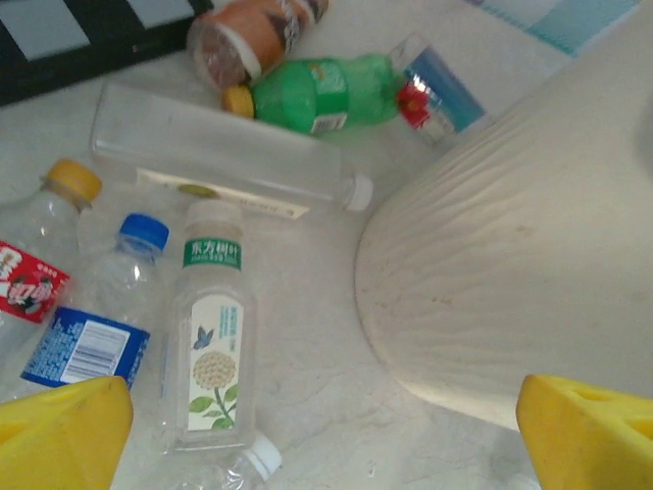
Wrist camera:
Since the flower-labelled bottle @ [212, 357] won't move, the blue-capped bottle @ [97, 327] must go to the right in the image to meet it.
Relative to the green bottle @ [321, 94], the flower-labelled bottle @ [212, 357] is on the left in the image.
Toward the flower-labelled bottle @ [212, 357], the green bottle @ [321, 94] must move in the image in this vertical direction: down.
For the green bottle @ [321, 94] versus the blue-capped bottle @ [97, 327] in the camera frame, the vertical direction is up.
